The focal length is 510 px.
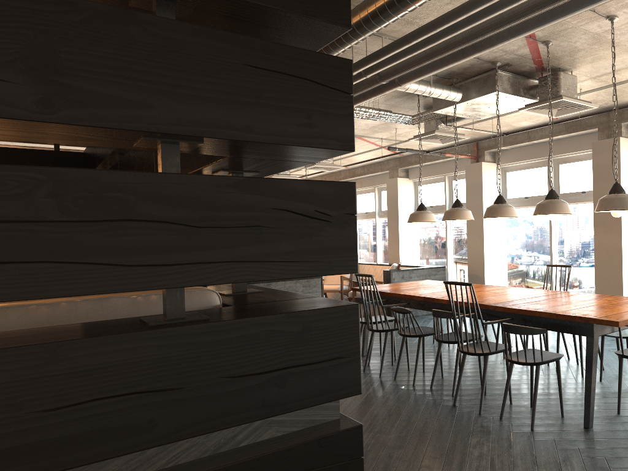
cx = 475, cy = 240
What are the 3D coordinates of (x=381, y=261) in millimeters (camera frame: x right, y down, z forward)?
(-2355, 521, 12703)

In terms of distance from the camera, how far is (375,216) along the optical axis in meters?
12.7

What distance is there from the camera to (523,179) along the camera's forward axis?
358 inches

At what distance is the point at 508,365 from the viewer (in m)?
4.21

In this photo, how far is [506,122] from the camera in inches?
311

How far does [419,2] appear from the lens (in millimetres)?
3029

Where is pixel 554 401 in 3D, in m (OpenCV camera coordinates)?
(0.66, 1.33, 4.23)

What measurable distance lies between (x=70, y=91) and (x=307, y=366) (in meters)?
0.90

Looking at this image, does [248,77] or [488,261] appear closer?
[248,77]

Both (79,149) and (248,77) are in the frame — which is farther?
(79,149)

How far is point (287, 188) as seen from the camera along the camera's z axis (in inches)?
58.0

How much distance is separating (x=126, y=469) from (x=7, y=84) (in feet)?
3.01

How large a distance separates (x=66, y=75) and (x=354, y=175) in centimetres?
1183

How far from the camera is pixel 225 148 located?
4.92ft

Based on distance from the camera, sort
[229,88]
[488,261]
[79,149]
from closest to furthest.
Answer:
[229,88] → [79,149] → [488,261]

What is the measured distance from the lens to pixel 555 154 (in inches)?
326

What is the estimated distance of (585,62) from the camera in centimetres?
515

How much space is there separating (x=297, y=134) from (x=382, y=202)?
444 inches

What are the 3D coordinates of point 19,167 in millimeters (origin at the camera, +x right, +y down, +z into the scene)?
(-974, -156, 1089)

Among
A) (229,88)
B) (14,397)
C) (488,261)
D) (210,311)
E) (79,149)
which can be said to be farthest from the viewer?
(488,261)

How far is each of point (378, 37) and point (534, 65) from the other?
166 cm

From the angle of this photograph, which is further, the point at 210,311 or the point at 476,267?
the point at 476,267

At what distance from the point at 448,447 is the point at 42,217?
278 cm
